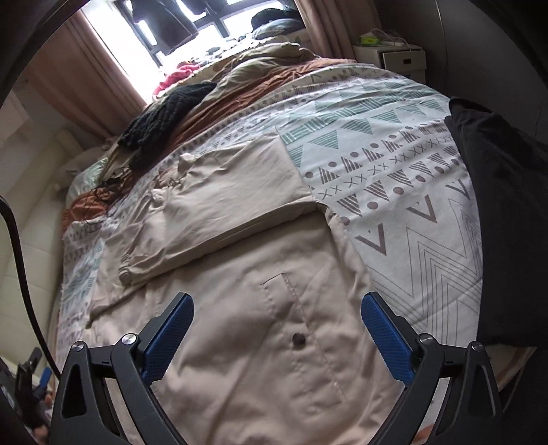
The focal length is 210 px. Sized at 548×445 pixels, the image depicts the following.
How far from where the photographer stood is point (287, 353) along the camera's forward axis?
0.191 meters

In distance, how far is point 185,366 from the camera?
215mm

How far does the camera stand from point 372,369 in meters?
0.145

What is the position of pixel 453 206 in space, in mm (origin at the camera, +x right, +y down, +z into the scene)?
(231, -36, 200)

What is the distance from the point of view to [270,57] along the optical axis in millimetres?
746

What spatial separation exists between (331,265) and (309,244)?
4.1cm

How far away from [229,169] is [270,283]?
0.299m

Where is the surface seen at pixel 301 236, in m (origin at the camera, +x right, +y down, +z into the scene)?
(0.031, 0.003, 0.268)

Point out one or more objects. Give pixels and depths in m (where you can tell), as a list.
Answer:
- white nightstand (394, 58)
- dark cloth (503, 212)
- snap button (299, 340): 0.195 m

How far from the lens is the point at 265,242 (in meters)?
0.287

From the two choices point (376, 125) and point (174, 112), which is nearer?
point (376, 125)

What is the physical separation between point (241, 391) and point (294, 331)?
0.305 ft

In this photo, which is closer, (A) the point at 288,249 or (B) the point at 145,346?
(B) the point at 145,346

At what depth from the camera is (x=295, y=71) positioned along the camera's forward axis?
0.639 metres

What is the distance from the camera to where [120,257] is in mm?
458

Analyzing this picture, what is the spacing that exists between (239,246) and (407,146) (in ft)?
1.071

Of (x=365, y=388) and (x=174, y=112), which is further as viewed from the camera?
(x=174, y=112)

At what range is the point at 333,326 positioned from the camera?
18.9cm
